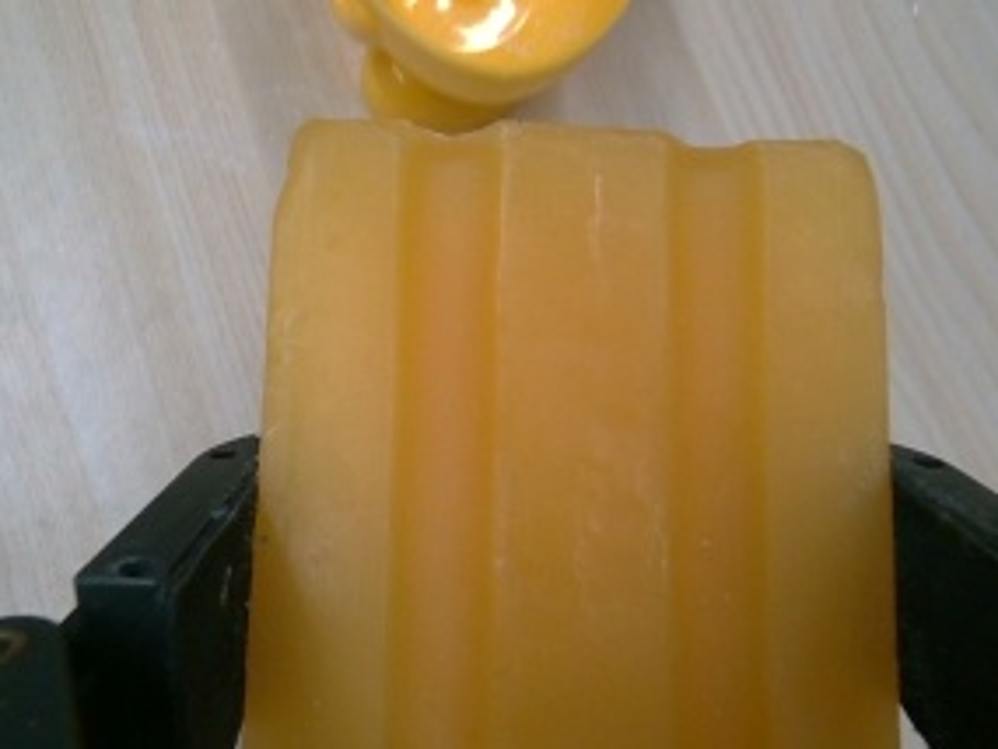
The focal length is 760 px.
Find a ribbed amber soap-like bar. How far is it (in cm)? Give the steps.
Location: (572, 624)
Edges: (260, 481), (884, 481)
Size in pixels = 884 − 260 = 624 px
Physical size ≈ 6.6 cm
Depth = focal length × physical size / size in pixels = 760 × 6.6 / 624 = 8.0 cm
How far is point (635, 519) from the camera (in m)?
0.078
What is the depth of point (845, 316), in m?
0.082
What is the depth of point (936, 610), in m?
0.076
